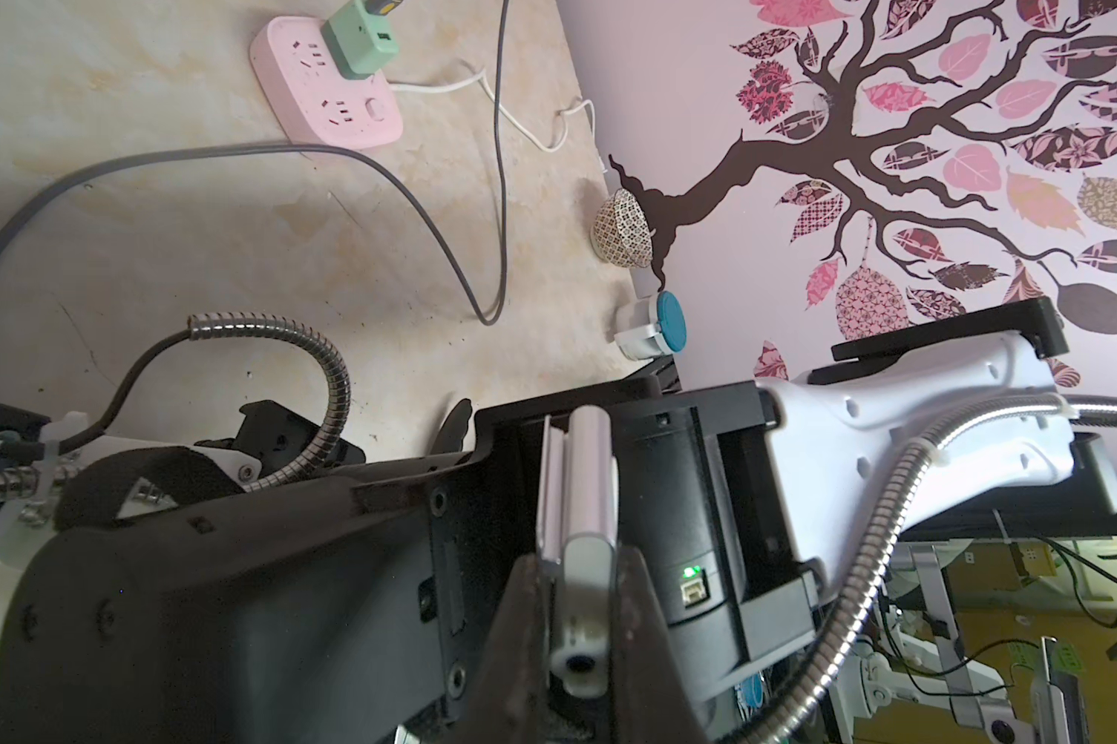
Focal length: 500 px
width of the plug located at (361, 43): 0.05 m
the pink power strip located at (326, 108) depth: 0.37 m
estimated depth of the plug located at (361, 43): 0.37 m
